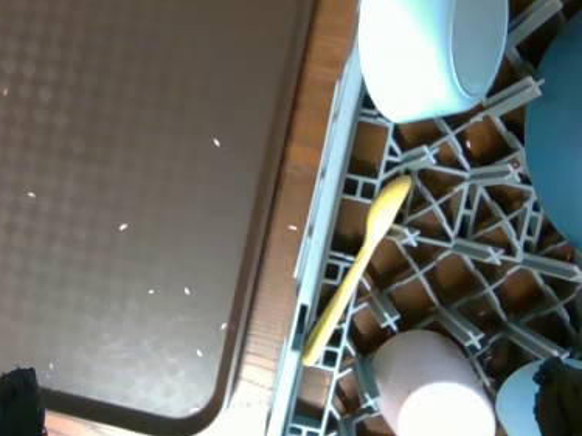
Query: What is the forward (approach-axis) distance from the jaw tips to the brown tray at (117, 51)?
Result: 14.1 inches
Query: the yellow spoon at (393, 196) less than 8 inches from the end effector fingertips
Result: No
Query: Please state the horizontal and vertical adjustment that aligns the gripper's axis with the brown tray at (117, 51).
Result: Left by 5.3 inches, up by 1.2 inches
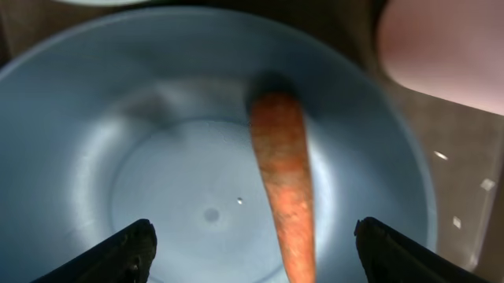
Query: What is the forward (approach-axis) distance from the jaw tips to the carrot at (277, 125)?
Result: 1.4 inches
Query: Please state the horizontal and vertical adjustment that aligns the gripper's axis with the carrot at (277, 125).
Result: Right by 0.4 inches, up by 1.1 inches
